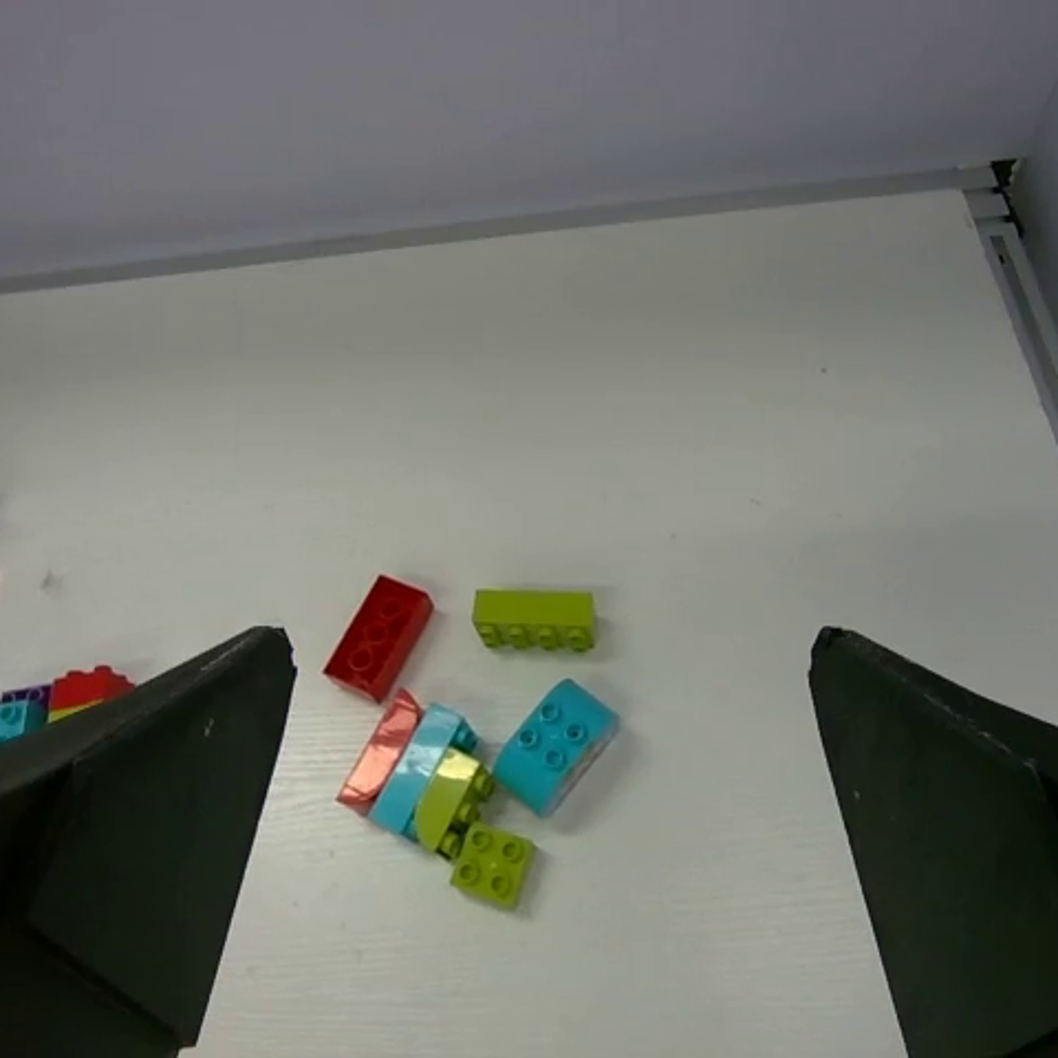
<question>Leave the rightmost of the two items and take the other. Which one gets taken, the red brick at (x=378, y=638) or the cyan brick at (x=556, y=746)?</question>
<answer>the red brick</answer>
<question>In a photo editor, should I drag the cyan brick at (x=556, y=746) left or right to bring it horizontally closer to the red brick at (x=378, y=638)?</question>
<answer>left</answer>
